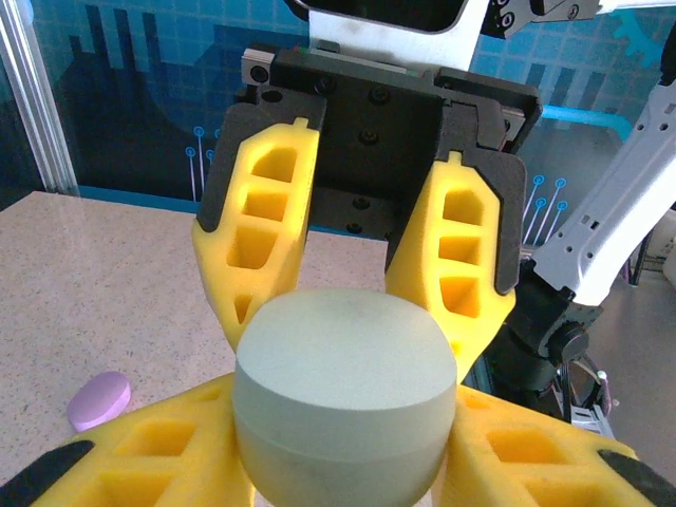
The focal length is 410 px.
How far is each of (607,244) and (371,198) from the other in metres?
0.296

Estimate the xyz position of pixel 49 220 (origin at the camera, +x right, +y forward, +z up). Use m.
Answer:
(-0.466, 0.657, 0.053)

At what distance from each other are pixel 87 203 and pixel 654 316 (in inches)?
37.20

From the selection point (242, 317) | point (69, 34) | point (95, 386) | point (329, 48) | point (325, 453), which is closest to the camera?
point (325, 453)

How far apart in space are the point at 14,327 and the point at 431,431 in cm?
56.7

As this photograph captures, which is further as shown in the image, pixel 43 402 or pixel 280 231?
pixel 43 402

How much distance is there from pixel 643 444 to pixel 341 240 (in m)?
0.472

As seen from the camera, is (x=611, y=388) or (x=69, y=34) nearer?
(x=611, y=388)

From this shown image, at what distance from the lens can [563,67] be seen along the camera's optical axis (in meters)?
0.580

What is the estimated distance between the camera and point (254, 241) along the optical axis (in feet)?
0.330

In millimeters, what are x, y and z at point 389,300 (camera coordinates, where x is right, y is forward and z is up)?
(11, 86, -10)

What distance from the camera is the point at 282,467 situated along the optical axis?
0.205ft

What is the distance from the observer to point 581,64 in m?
0.576

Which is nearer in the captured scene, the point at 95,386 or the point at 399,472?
the point at 399,472

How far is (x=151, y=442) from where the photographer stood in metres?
0.067

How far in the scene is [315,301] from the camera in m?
0.084

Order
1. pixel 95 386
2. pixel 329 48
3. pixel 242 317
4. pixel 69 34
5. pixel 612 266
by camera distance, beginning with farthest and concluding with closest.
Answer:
pixel 69 34, pixel 95 386, pixel 612 266, pixel 329 48, pixel 242 317

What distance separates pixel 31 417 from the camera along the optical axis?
387 mm

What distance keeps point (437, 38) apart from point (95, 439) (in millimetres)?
129

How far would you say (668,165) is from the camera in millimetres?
318

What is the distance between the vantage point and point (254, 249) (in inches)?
4.03

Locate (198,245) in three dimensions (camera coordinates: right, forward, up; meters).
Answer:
(-0.033, 0.096, 0.002)

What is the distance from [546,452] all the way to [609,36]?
67.5 centimetres
